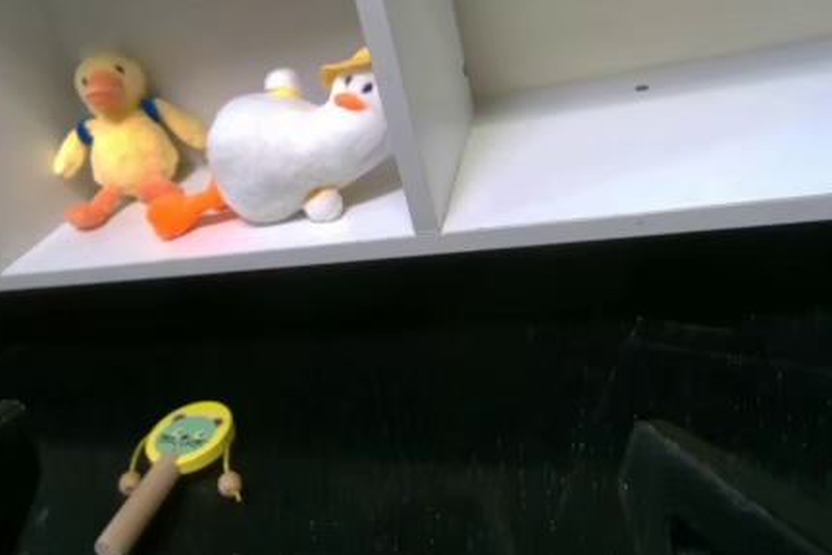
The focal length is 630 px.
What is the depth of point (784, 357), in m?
0.299
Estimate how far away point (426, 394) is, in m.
0.344
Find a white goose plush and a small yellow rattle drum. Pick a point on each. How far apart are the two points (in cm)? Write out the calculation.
White goose plush: at (291, 149), depth ~ 35.0 cm
Small yellow rattle drum: at (189, 440), depth ~ 34.2 cm
Gap across the image ~ 16.8 cm
Depth gap = 35.0 - 34.2 = 0.8 cm
Distance = sqrt(gap across the image**2 + depth gap**2) = sqrt(16.8**2 + 0.8**2) = 16.8 cm
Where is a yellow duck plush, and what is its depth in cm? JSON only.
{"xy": [124, 135], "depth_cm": 46.8}
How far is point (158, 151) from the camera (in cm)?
48.0
